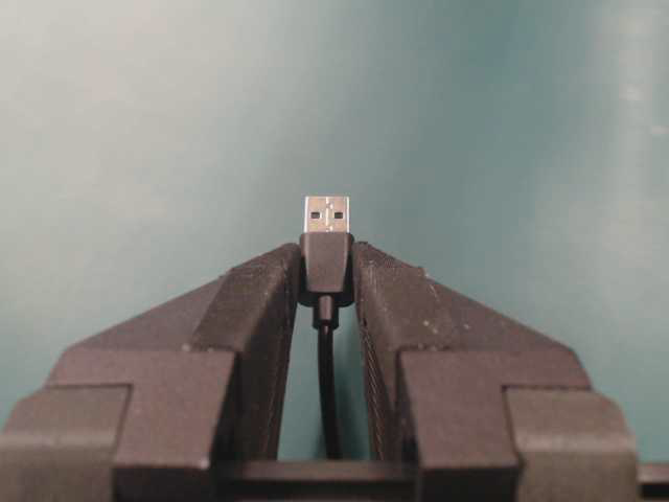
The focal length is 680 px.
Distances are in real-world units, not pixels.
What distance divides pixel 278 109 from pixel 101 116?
60 mm

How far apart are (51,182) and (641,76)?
203 millimetres

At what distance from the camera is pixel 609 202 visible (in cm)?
20.8

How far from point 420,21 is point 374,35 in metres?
0.019

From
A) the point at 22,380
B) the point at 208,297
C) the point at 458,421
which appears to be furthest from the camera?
the point at 22,380

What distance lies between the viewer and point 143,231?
0.685 feet

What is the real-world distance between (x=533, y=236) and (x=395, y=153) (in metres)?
0.052

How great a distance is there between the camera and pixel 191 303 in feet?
0.350

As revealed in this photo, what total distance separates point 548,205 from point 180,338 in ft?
0.487

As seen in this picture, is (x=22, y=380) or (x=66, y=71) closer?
(x=22, y=380)

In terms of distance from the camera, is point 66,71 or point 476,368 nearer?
point 476,368

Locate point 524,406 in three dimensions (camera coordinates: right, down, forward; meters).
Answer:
(0.022, 0.016, 0.077)

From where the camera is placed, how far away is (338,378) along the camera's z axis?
0.581 ft

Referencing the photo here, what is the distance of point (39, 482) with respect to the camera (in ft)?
0.223

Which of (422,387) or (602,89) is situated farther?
(602,89)

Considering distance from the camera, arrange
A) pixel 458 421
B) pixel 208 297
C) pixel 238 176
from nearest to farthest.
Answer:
pixel 458 421 < pixel 208 297 < pixel 238 176

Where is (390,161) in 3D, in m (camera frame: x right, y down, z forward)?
(0.019, -0.032, 0.221)

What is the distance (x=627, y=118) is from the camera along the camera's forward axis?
0.227 m

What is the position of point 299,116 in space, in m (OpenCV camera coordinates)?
(-0.011, -0.050, 0.233)

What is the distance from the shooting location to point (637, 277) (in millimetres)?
192

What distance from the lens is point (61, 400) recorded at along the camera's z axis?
0.250ft

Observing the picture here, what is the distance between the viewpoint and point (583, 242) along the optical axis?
20.0 centimetres
